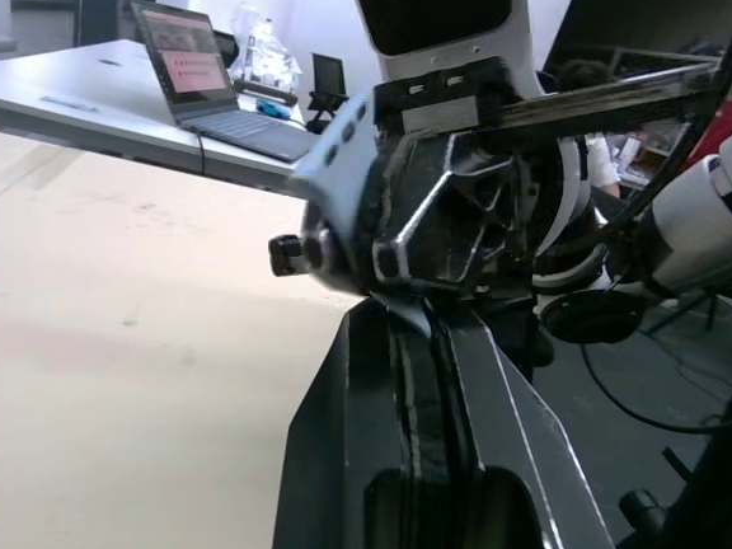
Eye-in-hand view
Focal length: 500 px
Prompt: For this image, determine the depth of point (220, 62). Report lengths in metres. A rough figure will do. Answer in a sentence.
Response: I'd estimate 1.15 meters.

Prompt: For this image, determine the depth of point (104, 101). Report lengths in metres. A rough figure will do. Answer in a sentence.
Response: I'd estimate 0.96 meters.

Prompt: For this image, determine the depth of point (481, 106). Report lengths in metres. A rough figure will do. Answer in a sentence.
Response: I'd estimate 0.13 meters.

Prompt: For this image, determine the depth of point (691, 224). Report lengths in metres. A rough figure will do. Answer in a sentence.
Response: I'd estimate 0.26 meters.

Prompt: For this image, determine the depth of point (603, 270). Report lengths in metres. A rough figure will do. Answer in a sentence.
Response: I'd estimate 0.31 meters.

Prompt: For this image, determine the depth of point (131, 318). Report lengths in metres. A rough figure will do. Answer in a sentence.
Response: I'd estimate 0.35 meters.

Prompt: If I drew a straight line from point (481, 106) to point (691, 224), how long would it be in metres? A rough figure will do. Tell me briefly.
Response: Around 0.20 meters, point to point.

